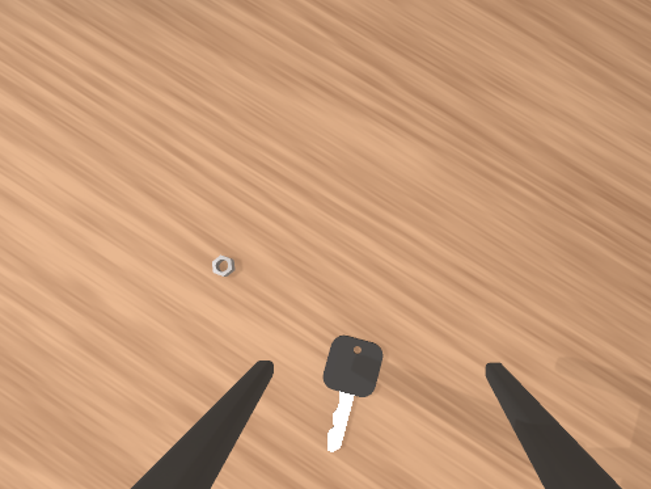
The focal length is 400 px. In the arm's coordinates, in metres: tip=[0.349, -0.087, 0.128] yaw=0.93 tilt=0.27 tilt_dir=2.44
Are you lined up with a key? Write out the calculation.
Key: pixel (350, 379)
Spot straight below the gripper: (378, 354)
Offset right in the image ≈ -0.013 m
Offset up in the image ≈ -0.012 m
Image right, in the arm's axes = (cos(yaw), sin(yaw)) = (cos(0.93), sin(0.93)) = (0.598, 0.802)
Image up, in the arm's axes = (-sin(yaw), cos(yaw)) = (-0.802, 0.598)
Move = offset right × image right + offset up × image up = -0.013 × (0.598, 0.802) + (-0.012) × (-0.802, 0.598) = (0.002, -0.018) m
Goal = tip + move = (0.349, -0.087) + (0.002, -0.018) = (0.351, -0.105) m
Distance to move = √(0.002² + (-0.018)²) = 0.018 m
Lined up (within 0.02 m)? 0.018 < 0.02, so yes
